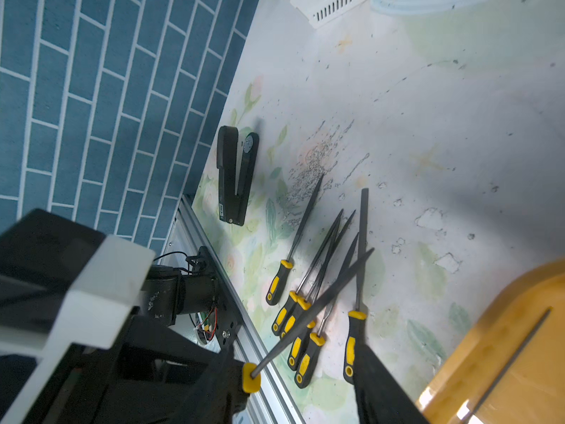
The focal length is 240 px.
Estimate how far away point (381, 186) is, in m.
0.238
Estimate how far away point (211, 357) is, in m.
0.147
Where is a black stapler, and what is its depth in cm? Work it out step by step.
Position in the image: (233, 193)
Endpoints: (219, 173), (252, 178)
Apparent size = √((252 - 219)² + (178 - 173)²) = 33 px
True size ≈ 5.5 cm
Depth = focal length · true size / apparent size = 240 · 5.5 / 33 = 40.0 cm
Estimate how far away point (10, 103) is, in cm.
41.3
